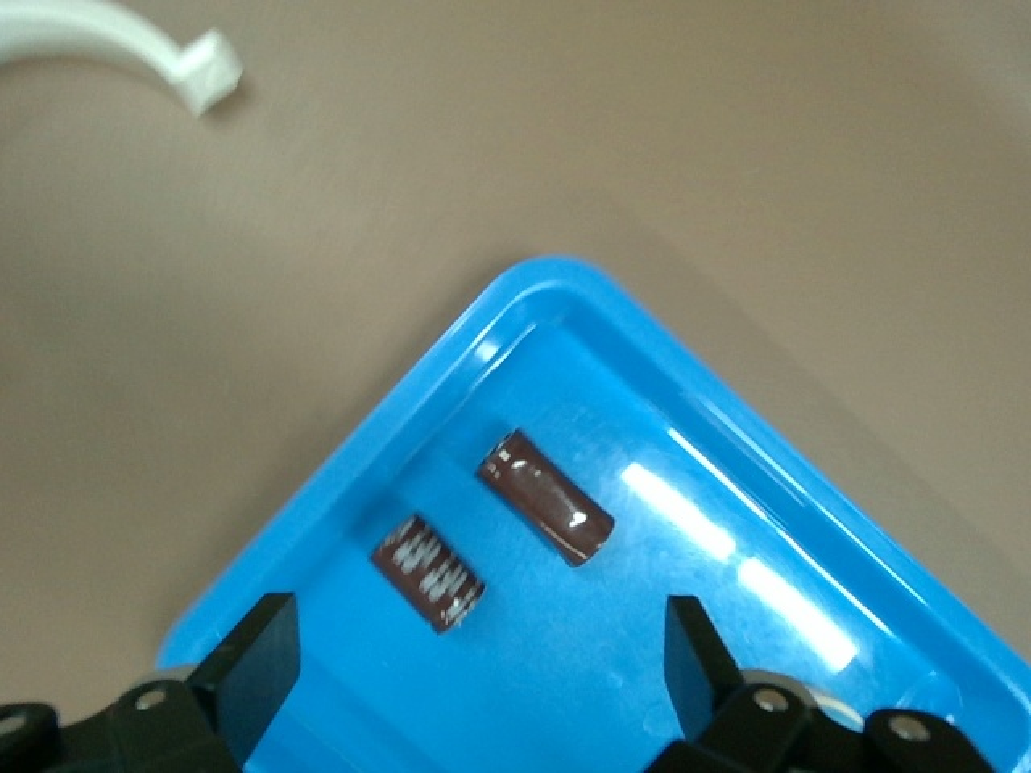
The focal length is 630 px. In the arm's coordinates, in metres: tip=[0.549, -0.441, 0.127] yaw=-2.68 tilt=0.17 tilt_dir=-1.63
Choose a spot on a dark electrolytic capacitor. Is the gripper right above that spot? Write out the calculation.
Dark electrolytic capacitor: pixel (517, 471)
Going straight down, the gripper lands at: (476, 544)
Offset right in the picture ≈ 0.018 m
Offset up in the picture ≈ 0.034 m
Picture right, in the arm's axes = (cos(yaw), sin(yaw)) = (cos(-2.68), sin(-2.68)) = (-0.895, -0.445)
Picture up, in the arm's axes = (-sin(yaw), cos(yaw)) = (0.445, -0.895)
Move = offset right * picture right + offset up * picture up = 0.018 * (-0.895, -0.445) + 0.034 * (0.445, -0.895) = (-0.001, -0.038) m
New position = tip + move = (0.549, -0.441) + (-0.001, -0.038) = (0.548, -0.479) m
Distance to move = sqrt((-0.001)^2 + (-0.038)^2) = 0.038 m
Lined up (within 0.02 m)? 0.038 >= 0.02, so no
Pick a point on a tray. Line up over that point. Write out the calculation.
Tray: pixel (545, 683)
Going straight down, the gripper lands at: (476, 544)
Offset right in the picture ≈ 0.032 m
Offset up in the picture ≈ -0.066 m
Picture right, in the arm's axes = (cos(yaw), sin(yaw)) = (cos(-2.68), sin(-2.68)) = (-0.895, -0.445)
Picture up, in the arm's axes = (-sin(yaw), cos(yaw)) = (0.445, -0.895)
Move = offset right * picture right + offset up * picture up = 0.032 * (-0.895, -0.445) + (-0.066) * (0.445, -0.895) = (-0.058, 0.045) m
New position = tip + move = (0.549, -0.441) + (-0.058, 0.045) = (0.491, -0.396) m
Distance to move = sqrt((-0.058)^2 + 0.045^2) = 0.073 m
Lined up already (within 0.02 m)? 0.073 >= 0.02, so no
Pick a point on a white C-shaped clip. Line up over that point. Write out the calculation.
White C-shaped clip: pixel (202, 71)
Going straight down, the gripper lands at: (476, 544)
Offset right in the picture ≈ -0.117 m
Offset up in the picture ≈ 0.211 m
Picture right, in the arm's axes = (cos(yaw), sin(yaw)) = (cos(-2.68), sin(-2.68)) = (-0.895, -0.445)
Picture up, in the arm's axes = (-sin(yaw), cos(yaw)) = (0.445, -0.895)
Move = offset right * picture right + offset up * picture up = -0.117 * (-0.895, -0.445) + 0.211 * (0.445, -0.895) = (0.199, -0.137) m
New position = tip + move = (0.549, -0.441) + (0.199, -0.137) = (0.748, -0.578) m
Distance to move = sqrt(0.199^2 + (-0.137)^2) = 0.242 m
Lined up already (within 0.02 m)? 0.242 >= 0.02, so no
